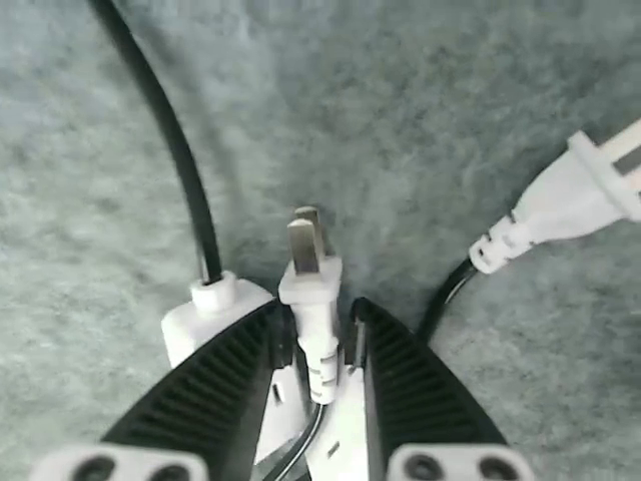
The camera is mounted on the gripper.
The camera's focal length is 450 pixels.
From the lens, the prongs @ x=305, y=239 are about 0.109 m away.
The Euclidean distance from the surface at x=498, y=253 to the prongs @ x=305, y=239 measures 0.052 m.
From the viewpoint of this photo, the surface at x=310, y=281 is 0.113 m away.
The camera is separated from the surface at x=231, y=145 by 0.119 m.
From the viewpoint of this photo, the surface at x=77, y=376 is 0.154 m away.
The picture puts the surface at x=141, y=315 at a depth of 0.142 m.
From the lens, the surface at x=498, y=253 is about 0.120 m away.
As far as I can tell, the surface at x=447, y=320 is 0.140 m from the camera.
